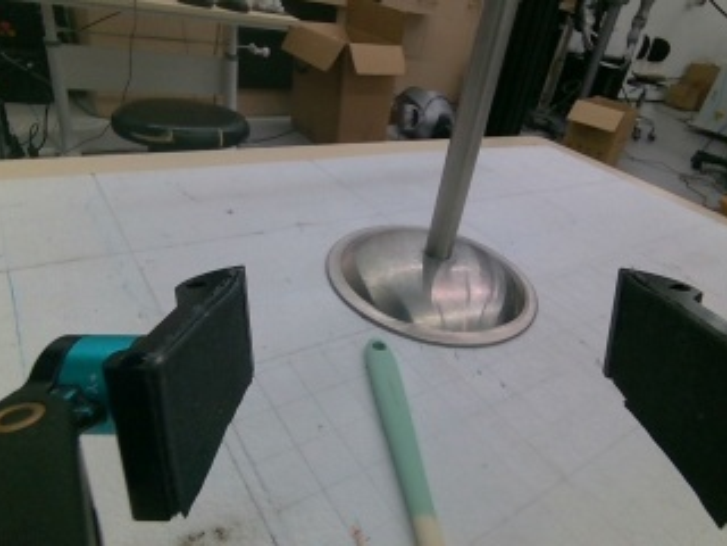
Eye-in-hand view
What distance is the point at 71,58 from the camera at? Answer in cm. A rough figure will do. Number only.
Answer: 180
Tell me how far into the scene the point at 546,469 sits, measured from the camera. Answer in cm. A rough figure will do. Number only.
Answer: 22
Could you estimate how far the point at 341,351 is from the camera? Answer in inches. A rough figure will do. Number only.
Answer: 11
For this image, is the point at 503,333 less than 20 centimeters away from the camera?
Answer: no
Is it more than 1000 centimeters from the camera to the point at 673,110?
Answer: no
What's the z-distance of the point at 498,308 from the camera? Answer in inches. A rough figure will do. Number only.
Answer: 13
